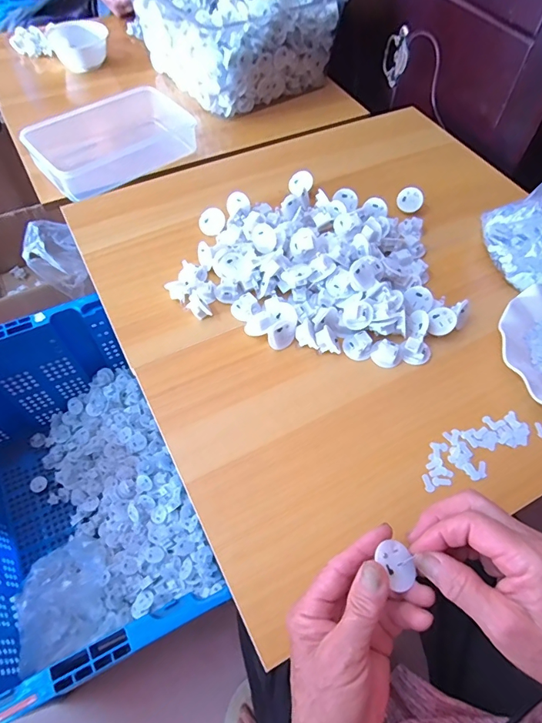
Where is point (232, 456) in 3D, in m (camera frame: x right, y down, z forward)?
(-0.036, 0.089, 0.391)

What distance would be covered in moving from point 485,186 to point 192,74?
1.761 feet

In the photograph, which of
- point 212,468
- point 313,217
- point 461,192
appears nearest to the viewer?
point 212,468

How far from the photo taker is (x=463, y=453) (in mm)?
397

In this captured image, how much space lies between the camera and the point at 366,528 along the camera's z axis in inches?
14.25

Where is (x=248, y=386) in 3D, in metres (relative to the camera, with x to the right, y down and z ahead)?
(-0.023, 0.026, 0.434)

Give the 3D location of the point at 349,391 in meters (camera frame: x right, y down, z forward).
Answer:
(0.080, 0.032, 0.434)

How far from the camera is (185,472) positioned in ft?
1.254

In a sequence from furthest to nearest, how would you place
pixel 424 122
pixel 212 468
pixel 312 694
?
pixel 424 122 > pixel 212 468 > pixel 312 694

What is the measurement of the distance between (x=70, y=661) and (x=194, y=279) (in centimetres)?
48.3

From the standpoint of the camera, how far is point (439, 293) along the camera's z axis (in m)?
0.533

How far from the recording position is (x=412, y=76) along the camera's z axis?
81.3 cm

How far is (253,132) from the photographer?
2.640ft

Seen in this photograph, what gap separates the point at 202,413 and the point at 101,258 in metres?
0.263

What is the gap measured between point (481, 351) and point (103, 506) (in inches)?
29.65

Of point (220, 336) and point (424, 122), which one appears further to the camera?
point (424, 122)

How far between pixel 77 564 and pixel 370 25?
1217mm

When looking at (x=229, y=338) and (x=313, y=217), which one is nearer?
(x=229, y=338)

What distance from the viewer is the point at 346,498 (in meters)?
0.374

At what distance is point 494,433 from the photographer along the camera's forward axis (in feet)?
1.344

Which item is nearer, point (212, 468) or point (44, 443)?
point (212, 468)

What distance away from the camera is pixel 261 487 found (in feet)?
1.227

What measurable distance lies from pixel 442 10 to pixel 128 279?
2.132ft
